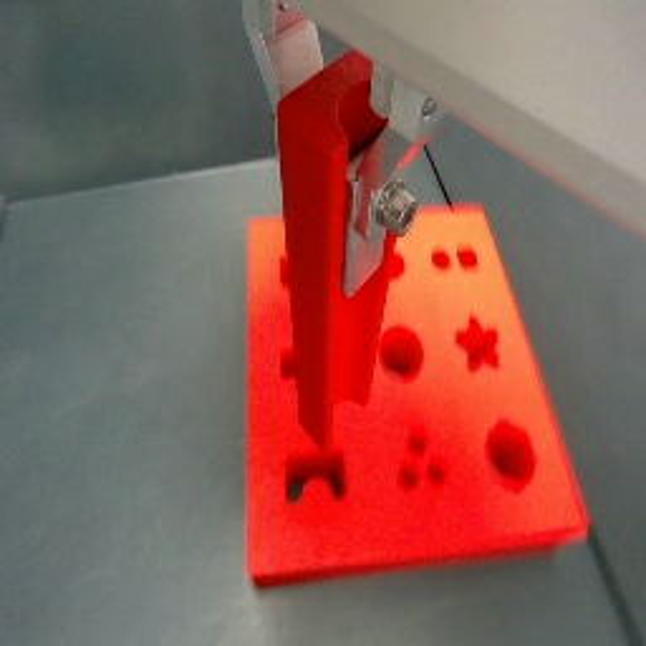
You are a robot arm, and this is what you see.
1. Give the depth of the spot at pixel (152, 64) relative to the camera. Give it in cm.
about 39.4 cm
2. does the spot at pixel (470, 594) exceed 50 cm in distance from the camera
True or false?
false
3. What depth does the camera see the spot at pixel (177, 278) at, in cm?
about 39.6 cm
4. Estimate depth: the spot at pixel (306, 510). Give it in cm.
about 26.0 cm
